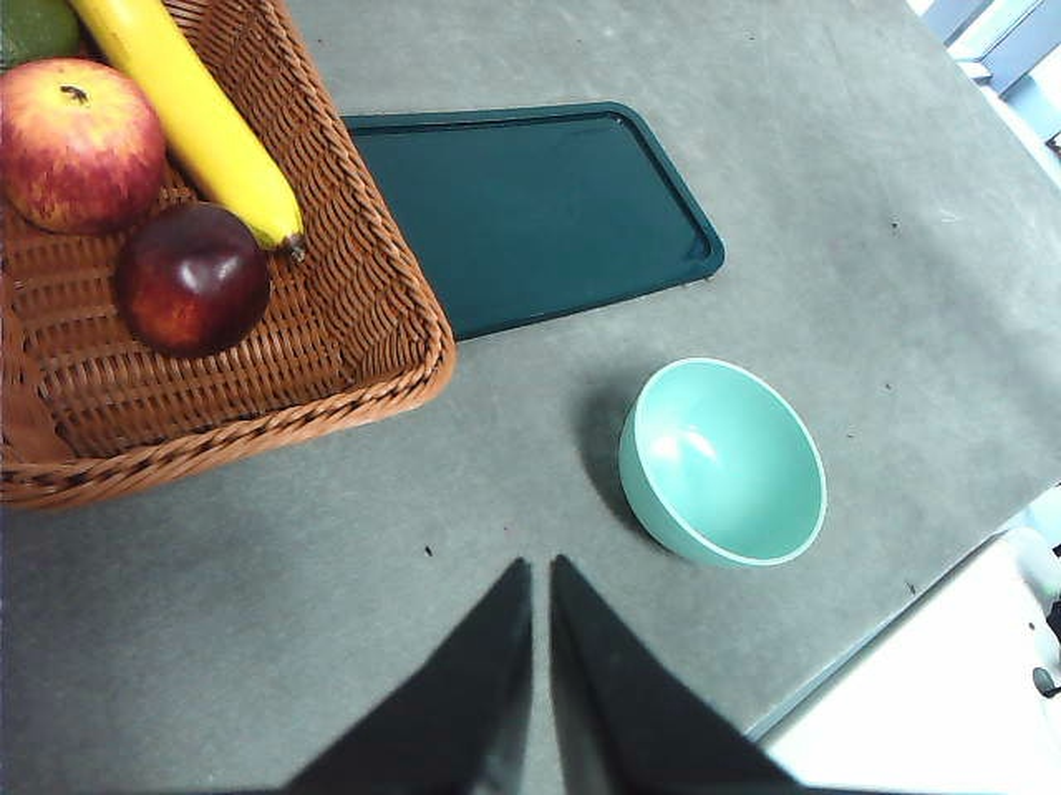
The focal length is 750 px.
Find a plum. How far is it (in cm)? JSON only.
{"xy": [191, 275], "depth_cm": 30.9}
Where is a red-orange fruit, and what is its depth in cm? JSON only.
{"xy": [82, 144], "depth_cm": 31.1}
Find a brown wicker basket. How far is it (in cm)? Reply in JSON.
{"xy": [357, 317], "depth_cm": 38.0}
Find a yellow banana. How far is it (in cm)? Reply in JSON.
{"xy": [191, 116], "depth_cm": 36.5}
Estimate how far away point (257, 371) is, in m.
0.365
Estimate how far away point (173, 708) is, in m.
0.296
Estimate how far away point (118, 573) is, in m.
0.309
